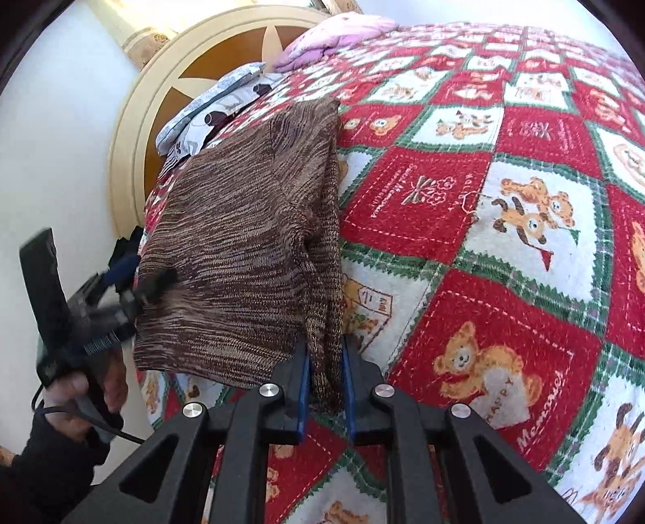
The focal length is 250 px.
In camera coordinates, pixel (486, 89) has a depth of 183 mm.
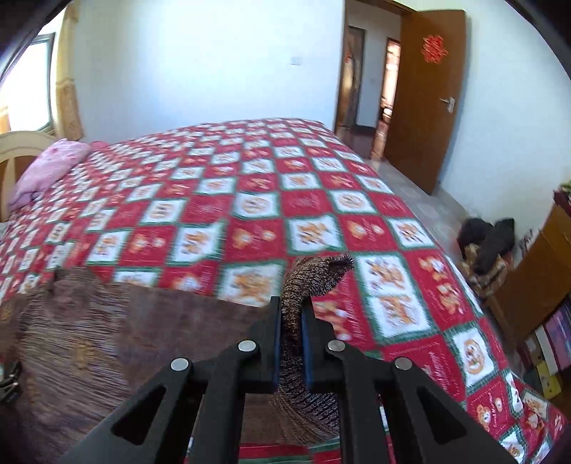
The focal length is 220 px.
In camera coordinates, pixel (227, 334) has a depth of 216 mm.
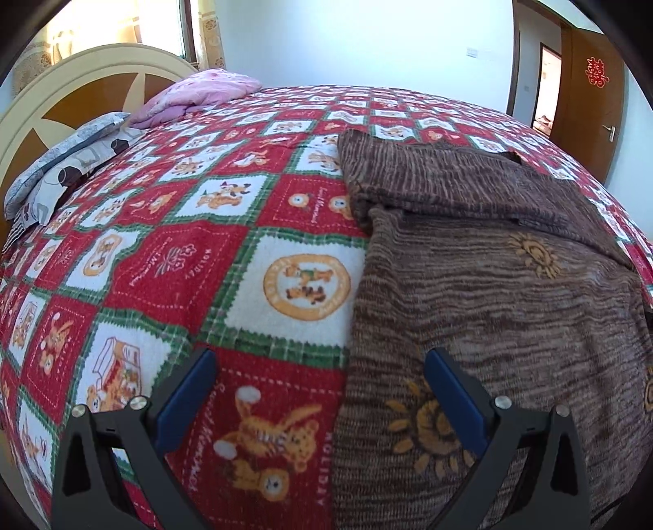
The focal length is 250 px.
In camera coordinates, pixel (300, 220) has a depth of 183 mm.
